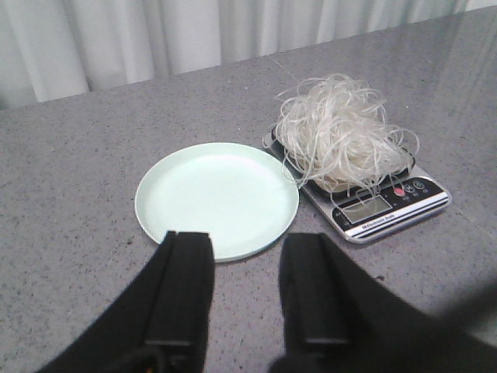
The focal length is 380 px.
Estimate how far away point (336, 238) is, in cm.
41.3
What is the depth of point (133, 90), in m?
0.64
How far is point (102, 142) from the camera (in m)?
0.54
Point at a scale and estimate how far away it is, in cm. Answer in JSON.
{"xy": [365, 217], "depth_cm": 40.9}
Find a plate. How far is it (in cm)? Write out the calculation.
Pixel: (231, 192)
Opposite edges: (144, 176), (290, 222)
Size in the image = √((290 − 144)² + (222 − 176)²) = 153 px
Real size ≈ 18.0 cm
Distance = focal length × real size ÷ size in the image = 380 × 18.0 ÷ 153 = 44.7 cm
